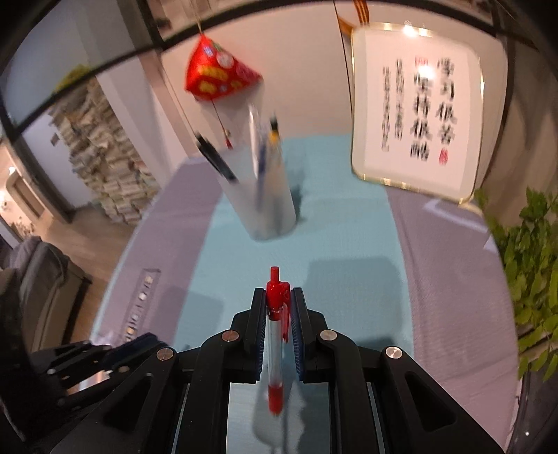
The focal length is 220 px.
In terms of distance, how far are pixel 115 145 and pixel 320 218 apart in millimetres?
1058

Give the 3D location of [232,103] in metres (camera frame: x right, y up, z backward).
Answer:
(-0.134, 0.404, -0.544)

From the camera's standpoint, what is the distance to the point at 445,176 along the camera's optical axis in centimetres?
21.8

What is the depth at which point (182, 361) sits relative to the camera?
0.216ft

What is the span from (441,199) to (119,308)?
19.69 inches

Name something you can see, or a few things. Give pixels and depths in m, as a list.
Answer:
- red pen (276, 335): 0.116 m

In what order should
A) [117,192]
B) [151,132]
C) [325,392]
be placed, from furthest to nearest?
[117,192] > [151,132] > [325,392]

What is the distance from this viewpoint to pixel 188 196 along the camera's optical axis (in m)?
0.369

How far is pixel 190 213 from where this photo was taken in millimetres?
337

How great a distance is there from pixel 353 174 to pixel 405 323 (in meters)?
0.225

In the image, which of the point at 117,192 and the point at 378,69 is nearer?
the point at 378,69

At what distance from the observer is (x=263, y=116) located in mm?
572

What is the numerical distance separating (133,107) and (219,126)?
1.068 feet

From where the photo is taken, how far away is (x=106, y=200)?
3.834ft

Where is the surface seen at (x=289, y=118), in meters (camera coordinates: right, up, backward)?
(0.036, 0.352, -0.562)

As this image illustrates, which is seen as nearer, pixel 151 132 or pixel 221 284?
pixel 221 284

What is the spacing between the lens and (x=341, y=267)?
220 mm

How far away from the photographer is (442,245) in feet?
0.653
